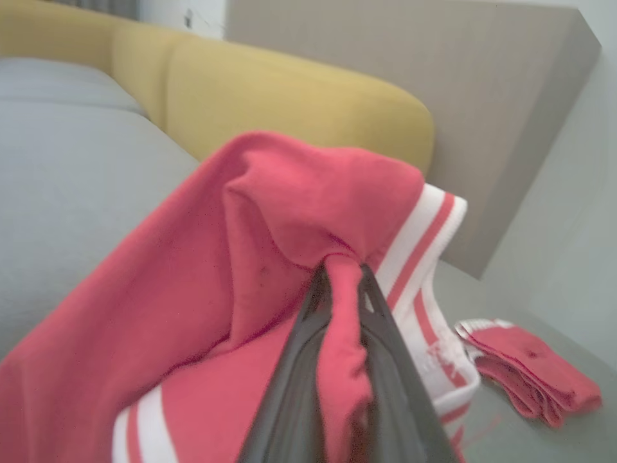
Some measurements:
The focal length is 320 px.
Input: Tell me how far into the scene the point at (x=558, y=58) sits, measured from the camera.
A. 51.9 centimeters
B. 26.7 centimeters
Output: A
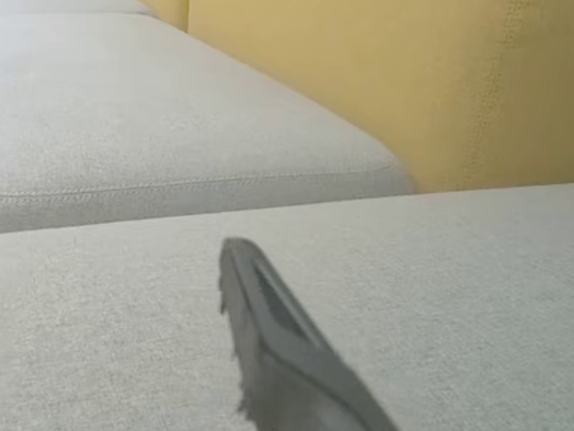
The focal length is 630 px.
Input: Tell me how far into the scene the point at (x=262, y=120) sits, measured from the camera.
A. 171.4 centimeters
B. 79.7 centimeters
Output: B
